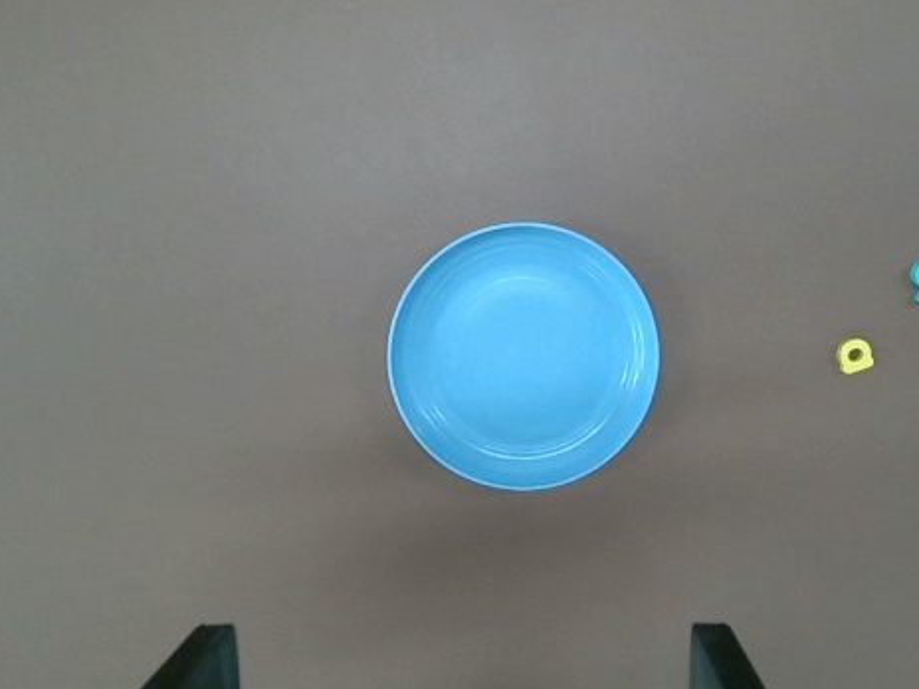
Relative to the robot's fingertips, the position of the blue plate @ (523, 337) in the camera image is higher.
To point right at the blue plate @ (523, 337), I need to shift 16 millimeters right and 36 millimeters up.
